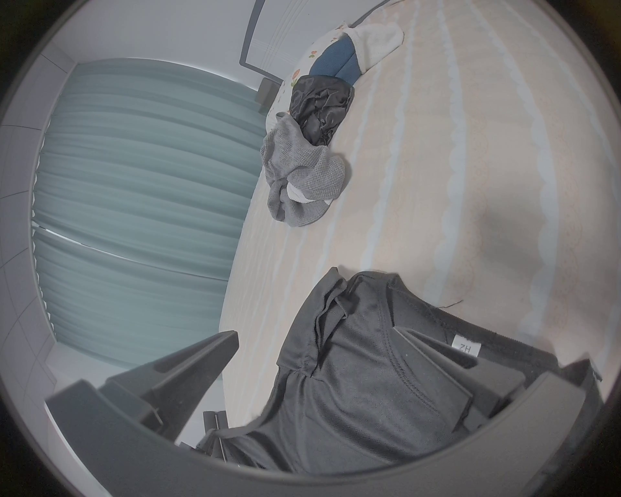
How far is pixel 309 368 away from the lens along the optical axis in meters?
0.191

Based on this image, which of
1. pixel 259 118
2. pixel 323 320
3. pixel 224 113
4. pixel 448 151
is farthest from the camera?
pixel 259 118

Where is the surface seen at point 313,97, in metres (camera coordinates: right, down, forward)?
(0.008, -0.299, 0.261)

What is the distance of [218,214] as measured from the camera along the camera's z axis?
1276 millimetres

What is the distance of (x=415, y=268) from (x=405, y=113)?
0.194 m

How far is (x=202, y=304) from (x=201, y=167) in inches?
49.08

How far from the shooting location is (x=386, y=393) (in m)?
0.110

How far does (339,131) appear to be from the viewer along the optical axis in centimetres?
28.7

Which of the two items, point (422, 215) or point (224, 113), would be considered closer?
point (422, 215)

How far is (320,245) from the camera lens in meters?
0.253

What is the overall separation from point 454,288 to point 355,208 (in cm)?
14.5

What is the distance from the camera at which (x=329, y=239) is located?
0.240 metres

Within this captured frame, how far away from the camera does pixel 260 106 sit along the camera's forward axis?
1.137m

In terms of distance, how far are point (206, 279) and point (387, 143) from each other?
164.8cm

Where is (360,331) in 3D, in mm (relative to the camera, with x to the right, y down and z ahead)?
(50, 83, 154)

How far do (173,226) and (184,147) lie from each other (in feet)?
2.089

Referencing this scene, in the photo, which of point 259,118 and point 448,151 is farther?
point 259,118

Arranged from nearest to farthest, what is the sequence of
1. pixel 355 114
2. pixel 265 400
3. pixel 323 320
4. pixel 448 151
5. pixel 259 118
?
1. pixel 448 151
2. pixel 323 320
3. pixel 355 114
4. pixel 265 400
5. pixel 259 118

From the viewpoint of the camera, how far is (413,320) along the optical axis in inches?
4.54

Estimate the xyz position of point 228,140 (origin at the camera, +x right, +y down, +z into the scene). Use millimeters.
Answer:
(-663, -880, 1134)

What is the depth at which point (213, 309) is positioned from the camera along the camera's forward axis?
1.491m

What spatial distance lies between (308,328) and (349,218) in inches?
5.75

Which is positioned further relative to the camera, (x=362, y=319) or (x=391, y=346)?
(x=362, y=319)
